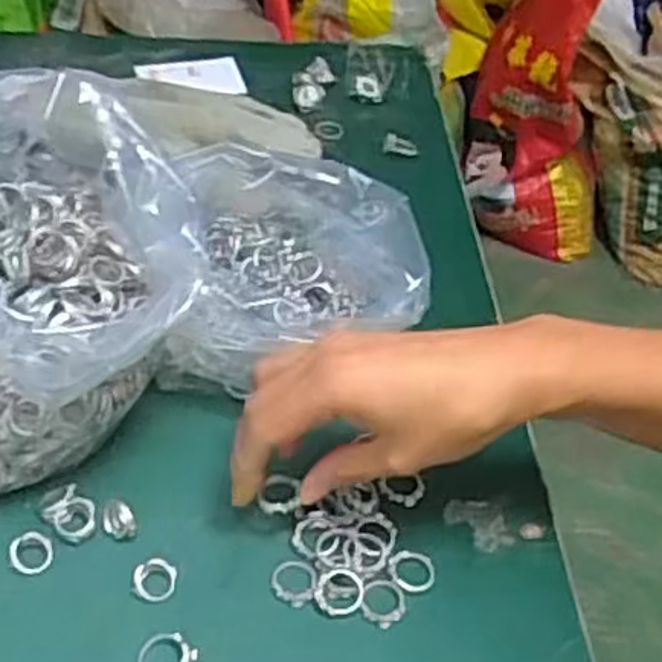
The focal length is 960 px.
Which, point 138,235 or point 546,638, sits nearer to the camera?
point 546,638

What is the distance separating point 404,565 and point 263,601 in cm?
6.6

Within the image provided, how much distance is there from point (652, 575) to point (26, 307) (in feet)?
3.780

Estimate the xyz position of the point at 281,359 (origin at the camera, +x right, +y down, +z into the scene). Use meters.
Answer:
(-0.022, 0.013, 0.414)

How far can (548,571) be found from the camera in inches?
16.95

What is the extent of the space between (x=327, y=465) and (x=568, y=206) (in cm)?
155.7

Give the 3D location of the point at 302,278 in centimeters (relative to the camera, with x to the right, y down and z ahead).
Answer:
(-1.5, -2.7, 51.2)

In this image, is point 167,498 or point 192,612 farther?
point 167,498

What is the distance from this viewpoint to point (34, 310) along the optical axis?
408mm

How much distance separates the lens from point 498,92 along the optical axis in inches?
67.57

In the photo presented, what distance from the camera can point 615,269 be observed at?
193.9cm

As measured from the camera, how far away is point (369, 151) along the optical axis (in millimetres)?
671

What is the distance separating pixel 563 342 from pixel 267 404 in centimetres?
12.3

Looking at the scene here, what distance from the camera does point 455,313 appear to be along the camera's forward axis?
0.749 metres

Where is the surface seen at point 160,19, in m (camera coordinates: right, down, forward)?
(-0.266, -0.483, 1.522)

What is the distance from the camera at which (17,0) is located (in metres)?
1.534

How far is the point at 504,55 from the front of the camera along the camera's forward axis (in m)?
1.705

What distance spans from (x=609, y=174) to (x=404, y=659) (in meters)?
1.601

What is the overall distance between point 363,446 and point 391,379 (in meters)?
0.035

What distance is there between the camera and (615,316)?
1.932 metres
